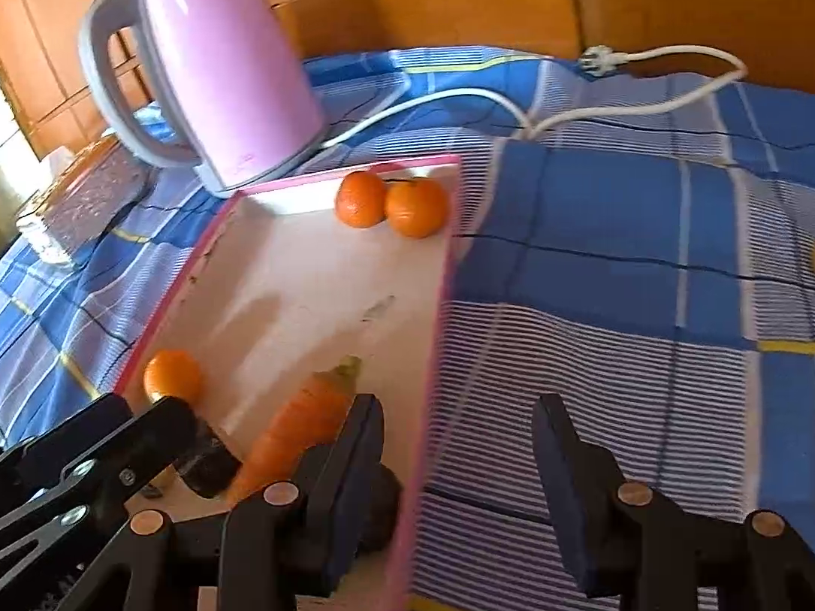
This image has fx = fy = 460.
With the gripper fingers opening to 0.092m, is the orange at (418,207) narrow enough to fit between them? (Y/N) Y.
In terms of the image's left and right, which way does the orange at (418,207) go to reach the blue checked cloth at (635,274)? Right.
